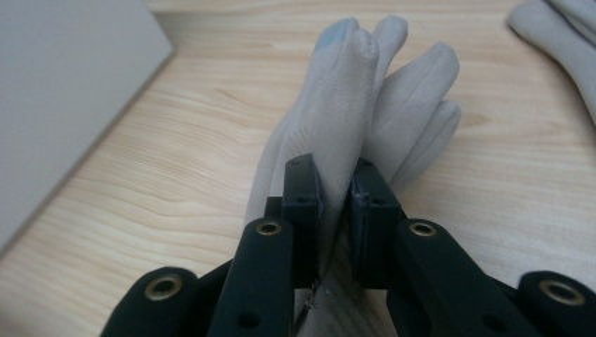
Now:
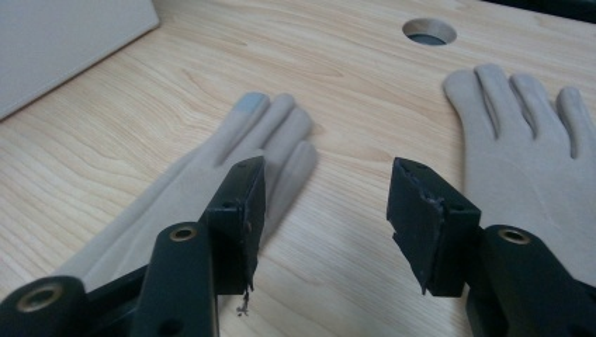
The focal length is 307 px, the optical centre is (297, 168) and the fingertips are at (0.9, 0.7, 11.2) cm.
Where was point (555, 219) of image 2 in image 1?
out of view
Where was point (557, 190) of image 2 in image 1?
out of view
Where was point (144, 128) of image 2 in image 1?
[200, 160]
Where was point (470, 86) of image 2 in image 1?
[544, 15]
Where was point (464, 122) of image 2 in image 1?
[558, 56]
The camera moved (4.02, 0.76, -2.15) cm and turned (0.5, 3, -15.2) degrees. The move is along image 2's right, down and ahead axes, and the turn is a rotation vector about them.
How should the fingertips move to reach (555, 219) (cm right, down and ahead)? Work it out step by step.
Same point in image 1: out of view, so can't triangulate
Depth ≈ 15.5 cm
Right of the camera ≈ 13.2 cm
Down from the camera ≈ 2.6 cm
Offset = (right, down, depth) − fingertips = (13.2, 2.6, 15.5) − (0.9, 0.7, 11.2) = (12.3, 1.9, 4.3) cm
Between the fingers? no
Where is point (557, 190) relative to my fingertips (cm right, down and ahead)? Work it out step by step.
Same point in image 1: out of view, so can't triangulate
Depth ≈ 16.4 cm
Right of the camera ≈ 14.1 cm
Down from the camera ≈ 1.2 cm
Offset = (right, down, depth) − fingertips = (14.1, 1.2, 16.4) − (0.9, 0.7, 11.2) = (13.2, 0.5, 5.2) cm
Between the fingers? no
